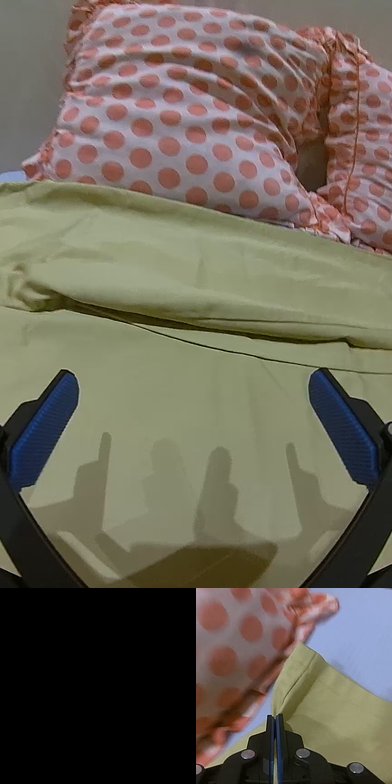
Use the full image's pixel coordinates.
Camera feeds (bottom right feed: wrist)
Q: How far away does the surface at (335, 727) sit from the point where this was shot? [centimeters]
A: About 13.8 centimeters
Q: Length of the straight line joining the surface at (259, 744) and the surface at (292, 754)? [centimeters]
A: About 2.0 centimeters
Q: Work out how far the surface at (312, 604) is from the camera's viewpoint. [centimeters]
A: About 23.4 centimeters
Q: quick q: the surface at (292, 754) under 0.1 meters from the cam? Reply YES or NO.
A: YES
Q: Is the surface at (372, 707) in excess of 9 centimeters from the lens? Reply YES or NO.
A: YES
